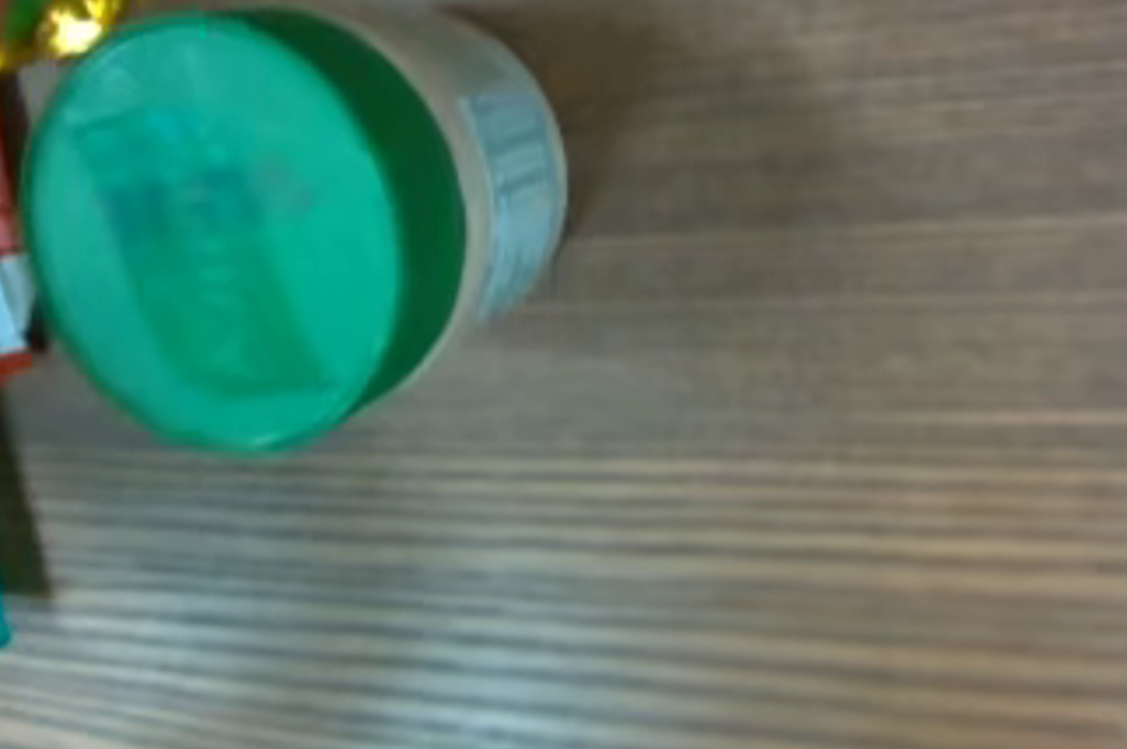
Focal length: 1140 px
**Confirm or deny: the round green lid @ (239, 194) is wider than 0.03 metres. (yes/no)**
Yes.

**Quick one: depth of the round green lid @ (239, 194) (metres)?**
About 0.163 metres.

